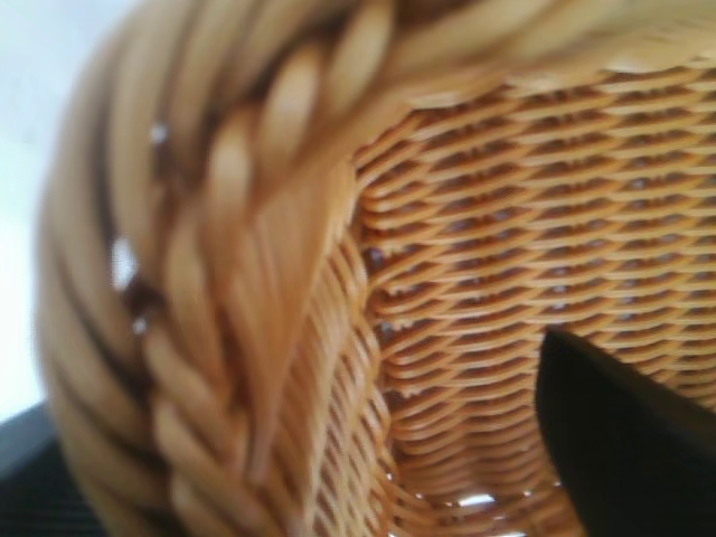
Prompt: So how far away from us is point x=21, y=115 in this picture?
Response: Point x=21, y=115 sits about 5.0 inches away.

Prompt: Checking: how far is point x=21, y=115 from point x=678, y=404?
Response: I get 5.4 inches.

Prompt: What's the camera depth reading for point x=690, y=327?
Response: About 6.2 inches from the camera.

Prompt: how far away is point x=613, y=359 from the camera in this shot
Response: 4.0 inches.

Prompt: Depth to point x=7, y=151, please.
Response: Roughly 5.0 inches.

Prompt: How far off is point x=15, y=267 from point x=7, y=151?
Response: Around 1.1 inches.

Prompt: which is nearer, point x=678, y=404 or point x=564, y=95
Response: Point x=678, y=404 is closer.

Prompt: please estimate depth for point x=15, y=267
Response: 5.4 inches from the camera.

